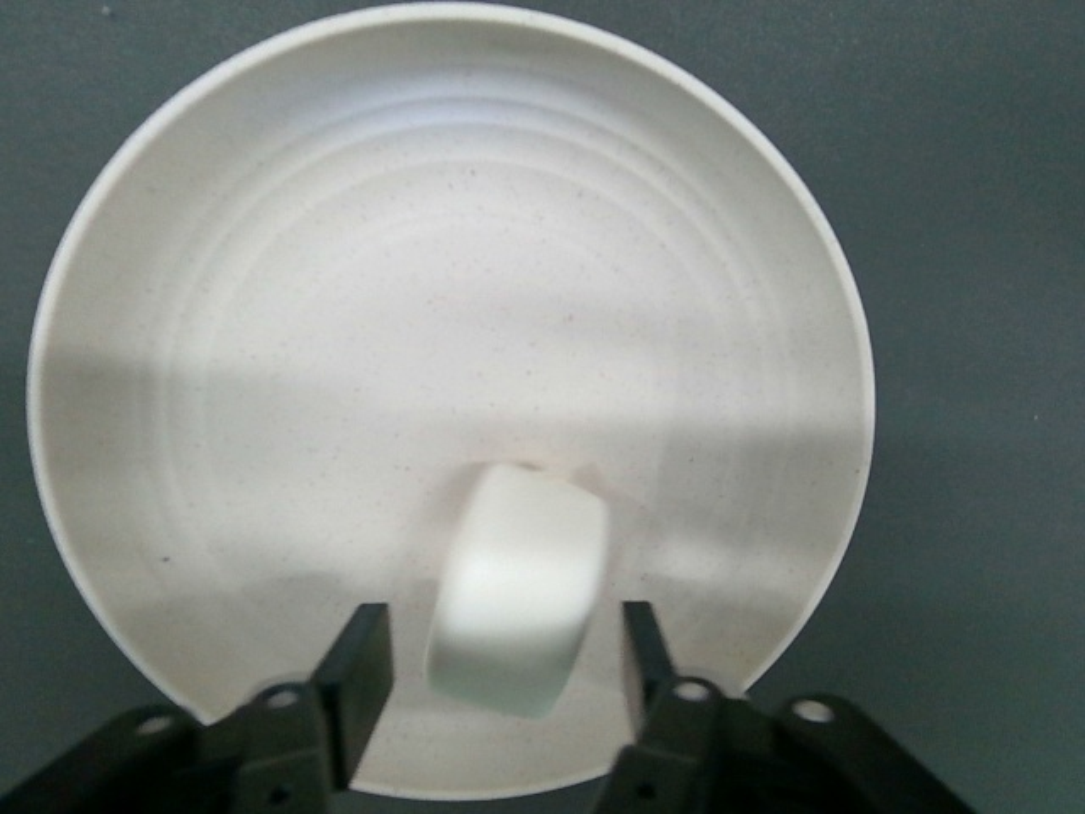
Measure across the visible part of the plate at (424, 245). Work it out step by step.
True span: about 19.8 cm
Edge pixels: (69, 228), (836, 565)
Span in pixels = sqrt((836 - 69)^2 + (565 - 228)^2) = 838 px
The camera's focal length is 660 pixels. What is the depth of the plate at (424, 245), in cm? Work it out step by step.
Depth = focal length * true span / span in pixels = 660 * 19.8 / 838 = 15.6 cm
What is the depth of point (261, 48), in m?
0.13
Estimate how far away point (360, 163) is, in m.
0.16
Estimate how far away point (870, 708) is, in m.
0.23
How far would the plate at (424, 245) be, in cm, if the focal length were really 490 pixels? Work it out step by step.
Depth = focal length * true span / span in pixels = 490 * 19.8 / 838 = 11.6 cm
